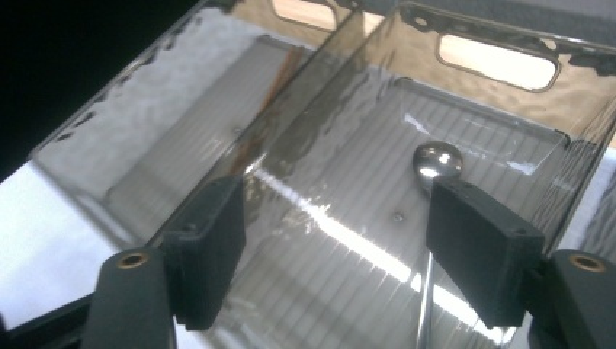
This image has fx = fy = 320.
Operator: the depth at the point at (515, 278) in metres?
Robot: Approximately 0.068 metres
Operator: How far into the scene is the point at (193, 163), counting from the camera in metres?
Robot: Approximately 0.305 metres
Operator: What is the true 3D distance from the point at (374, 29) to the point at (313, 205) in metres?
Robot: Approximately 0.142 metres
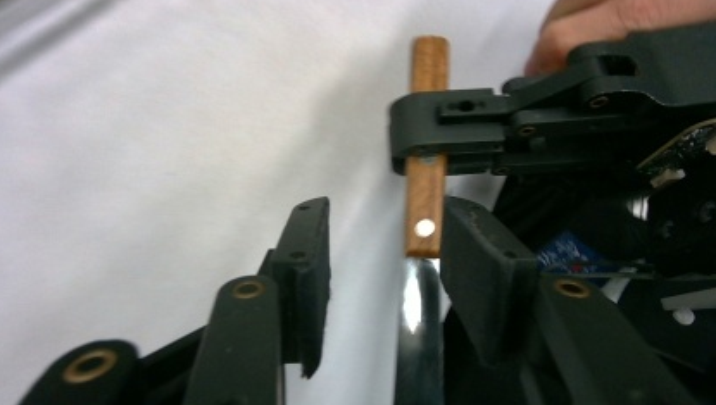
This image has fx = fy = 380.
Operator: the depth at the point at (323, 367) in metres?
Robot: Approximately 0.161 metres
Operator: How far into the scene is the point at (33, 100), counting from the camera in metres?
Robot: Approximately 0.153 metres
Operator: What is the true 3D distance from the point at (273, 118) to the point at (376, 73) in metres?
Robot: Approximately 0.070 metres
